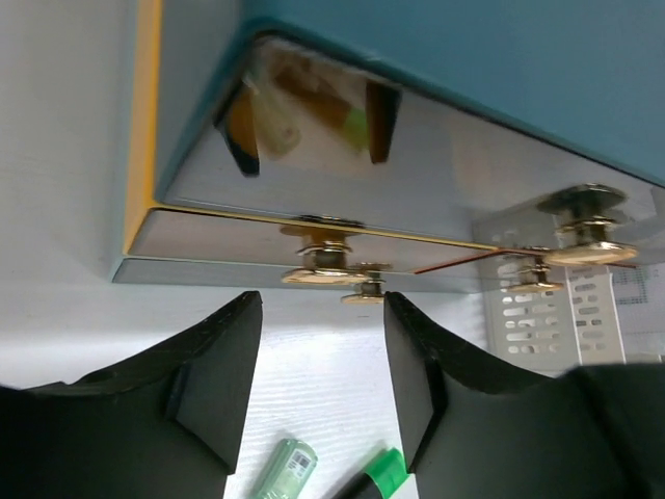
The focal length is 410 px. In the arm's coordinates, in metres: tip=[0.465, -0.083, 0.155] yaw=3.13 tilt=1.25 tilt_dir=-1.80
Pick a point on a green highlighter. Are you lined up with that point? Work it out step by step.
Green highlighter: at (292, 463)
Going straight down, the gripper lands at: (207, 335)
Gap right in the image: about 0.060 m
Gap up in the image: about -0.081 m
Image right, in the arm's axes = (cos(yaw), sin(yaw)) = (cos(3.13), sin(3.13)) = (-1.000, 0.012)
Image up, in the arm's axes = (-sin(yaw), cos(yaw)) = (-0.012, -1.000)
Move = gap right * image right + gap up * image up = 0.060 * (-1.000, 0.012) + (-0.081) * (-0.012, -1.000) = (-0.059, 0.082) m
Target = tip + move = (0.465, -0.083) + (-0.059, 0.082) = (0.406, -0.001) m
Length of the move = sqrt((-0.059)^2 + 0.082^2) = 0.101 m
Lined up (within 0.02 m)? 0.101 >= 0.02, so no
